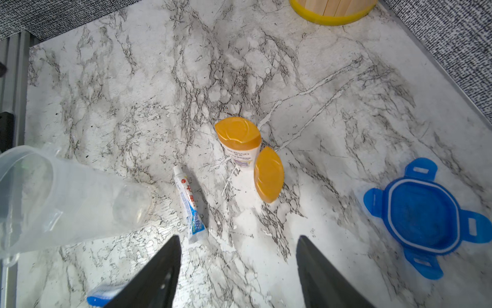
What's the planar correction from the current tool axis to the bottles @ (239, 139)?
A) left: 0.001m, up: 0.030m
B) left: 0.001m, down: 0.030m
A
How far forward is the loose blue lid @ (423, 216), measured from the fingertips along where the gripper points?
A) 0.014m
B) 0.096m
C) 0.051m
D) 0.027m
B
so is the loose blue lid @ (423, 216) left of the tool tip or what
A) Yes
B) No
B
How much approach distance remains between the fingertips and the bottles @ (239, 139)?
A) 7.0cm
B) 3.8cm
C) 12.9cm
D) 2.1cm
A
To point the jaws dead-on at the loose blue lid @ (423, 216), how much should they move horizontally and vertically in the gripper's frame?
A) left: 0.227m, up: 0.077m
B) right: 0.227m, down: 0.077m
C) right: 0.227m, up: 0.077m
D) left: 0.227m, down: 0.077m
B
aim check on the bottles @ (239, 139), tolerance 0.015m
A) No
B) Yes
A
